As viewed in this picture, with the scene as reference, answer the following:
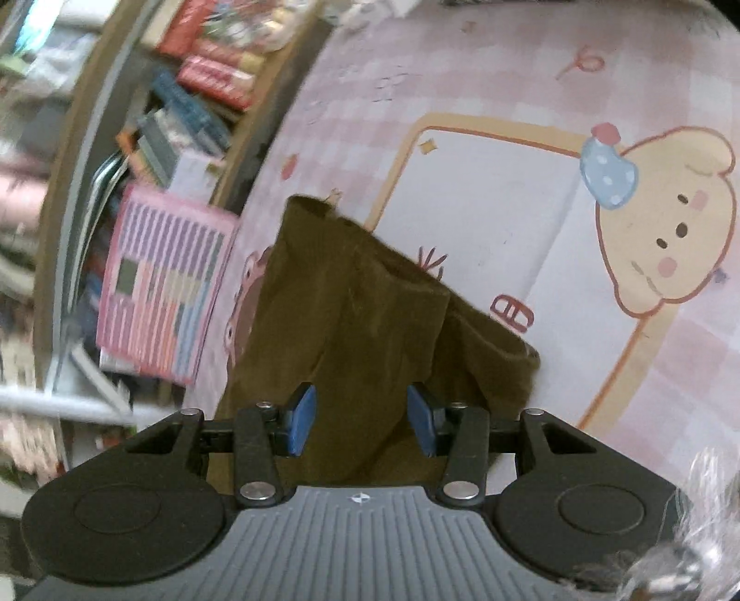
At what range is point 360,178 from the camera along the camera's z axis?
10.86 inches

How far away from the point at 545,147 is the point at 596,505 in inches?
6.84

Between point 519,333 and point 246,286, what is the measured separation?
357 millimetres

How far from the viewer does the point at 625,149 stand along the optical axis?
11.7 cm

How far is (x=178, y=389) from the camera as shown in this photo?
644 millimetres

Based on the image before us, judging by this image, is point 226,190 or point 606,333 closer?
point 606,333

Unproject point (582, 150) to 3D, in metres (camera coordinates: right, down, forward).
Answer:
(0.113, -0.081, 0.136)

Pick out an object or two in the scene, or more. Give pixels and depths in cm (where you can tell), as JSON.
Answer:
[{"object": "mat", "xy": [508, 208], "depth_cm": 16.8}, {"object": "board", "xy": [162, 282], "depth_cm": 50.0}, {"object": "grey furry sleeve", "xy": [694, 545]}]

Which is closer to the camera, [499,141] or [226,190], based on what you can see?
[499,141]

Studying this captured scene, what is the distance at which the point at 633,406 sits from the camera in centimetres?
10.5

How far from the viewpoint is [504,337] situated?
152 mm

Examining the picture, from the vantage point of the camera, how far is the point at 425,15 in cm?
24.6

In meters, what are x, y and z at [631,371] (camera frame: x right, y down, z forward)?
(0.113, 0.026, 0.109)

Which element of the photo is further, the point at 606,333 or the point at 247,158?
the point at 247,158

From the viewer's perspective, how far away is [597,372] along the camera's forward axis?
12.1 centimetres

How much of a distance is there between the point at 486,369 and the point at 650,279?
0.086 m

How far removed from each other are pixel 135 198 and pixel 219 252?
0.177m

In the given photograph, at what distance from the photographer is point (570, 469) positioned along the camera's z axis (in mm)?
56
